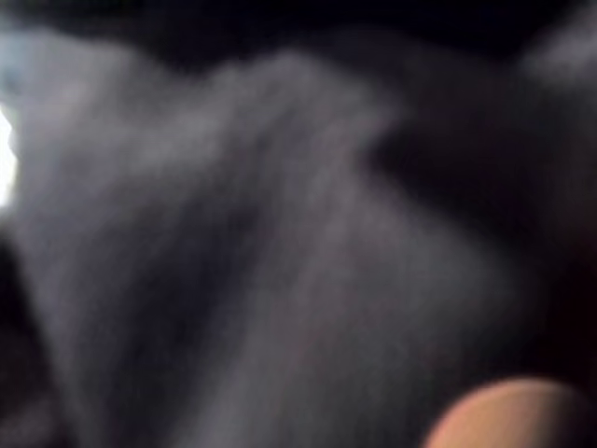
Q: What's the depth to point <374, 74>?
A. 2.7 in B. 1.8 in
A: A
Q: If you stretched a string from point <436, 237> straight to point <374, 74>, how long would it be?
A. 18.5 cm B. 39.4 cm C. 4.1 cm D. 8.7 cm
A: C
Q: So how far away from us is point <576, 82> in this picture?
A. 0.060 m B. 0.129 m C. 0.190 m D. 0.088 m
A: A
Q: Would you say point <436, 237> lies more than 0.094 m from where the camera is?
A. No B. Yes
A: A
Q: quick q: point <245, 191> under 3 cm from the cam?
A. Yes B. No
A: B
